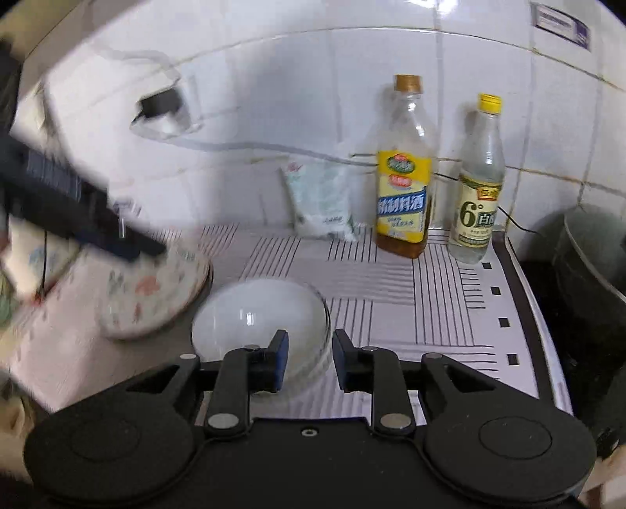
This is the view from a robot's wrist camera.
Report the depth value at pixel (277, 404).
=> 28 centimetres
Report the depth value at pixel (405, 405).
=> 6 centimetres
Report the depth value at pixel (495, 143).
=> 29 centimetres
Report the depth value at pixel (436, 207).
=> 45 centimetres
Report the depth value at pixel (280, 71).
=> 34 centimetres
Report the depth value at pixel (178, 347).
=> 33 centimetres
